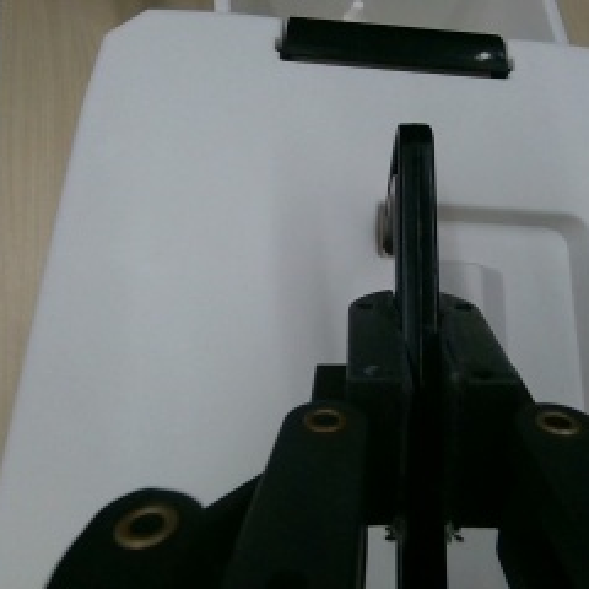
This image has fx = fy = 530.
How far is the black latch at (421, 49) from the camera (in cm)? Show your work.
Actual span ≈ 6.4 cm
Edge pixels: (281, 37), (508, 58)
Apparent span = √((508 - 281)² + (58 - 37)²) = 228 px
Depth = focal length × actual span / apparent span = 530 × 6.4 / 228 = 14.9 cm
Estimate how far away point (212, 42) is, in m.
0.143
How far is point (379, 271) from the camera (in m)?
0.123
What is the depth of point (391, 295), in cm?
11.0
